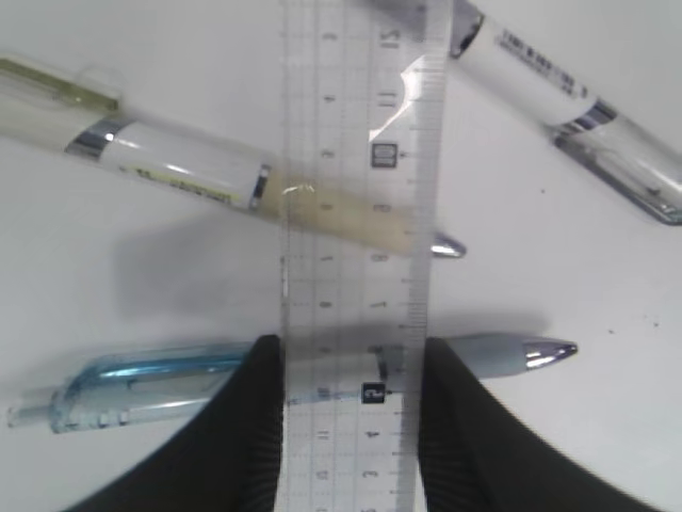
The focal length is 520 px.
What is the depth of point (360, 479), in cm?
13.1
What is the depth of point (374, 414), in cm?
12.6
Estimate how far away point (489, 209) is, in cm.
13.2
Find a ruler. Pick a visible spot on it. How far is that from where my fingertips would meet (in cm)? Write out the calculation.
Where the fingertips would meet: at (350, 377), depth ≈ 12.0 cm
Ruler: at (363, 59), depth ≈ 10.6 cm
Ahead = object depth - fingertip depth = 10.6 - 12.0 = -1.4 cm
Right of the fingertips ≈ 0.2 cm
Down from the fingertips ≈ -6.8 cm
Straight-line distance = sqrt(ahead^2 + right^2 + down^2) = sqrt((-1.4)^2 + 0.2^2 + (-6.8)^2) = 6.9 cm
